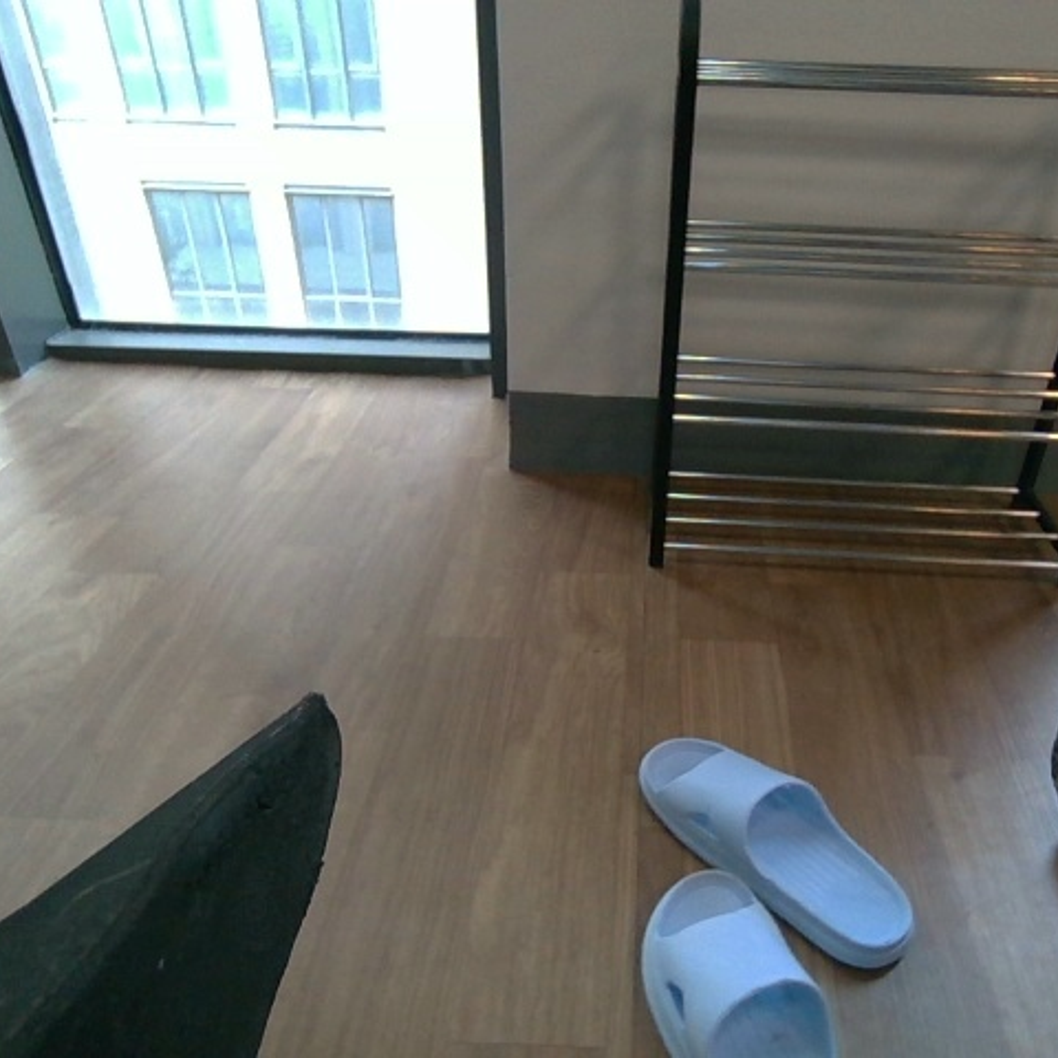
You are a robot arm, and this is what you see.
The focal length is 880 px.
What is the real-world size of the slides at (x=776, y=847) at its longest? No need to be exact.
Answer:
~24 centimeters.
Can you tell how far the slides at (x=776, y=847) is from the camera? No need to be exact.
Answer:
~68 centimeters.
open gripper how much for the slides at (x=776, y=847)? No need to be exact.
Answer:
~9 centimeters.
